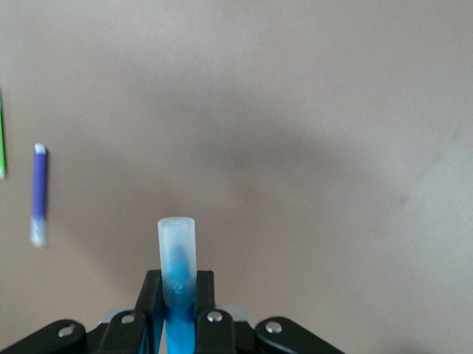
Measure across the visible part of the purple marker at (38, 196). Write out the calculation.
True size ≈ 14.3 cm
Edge pixels: (38, 246), (40, 144)
Size in pixels = √((40 - 38)² + (246 - 144)²) = 102 px
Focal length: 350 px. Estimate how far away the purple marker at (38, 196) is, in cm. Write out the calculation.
Distance = focal length × true size / size in pixels = 350 × 14.3 / 102 = 49.1 cm
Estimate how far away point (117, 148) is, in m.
0.432
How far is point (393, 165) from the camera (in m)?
0.314
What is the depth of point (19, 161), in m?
0.499
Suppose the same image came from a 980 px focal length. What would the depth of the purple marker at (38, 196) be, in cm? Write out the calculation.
Distance = focal length × true size / size in pixels = 980 × 14.3 / 102 = 137.4 cm
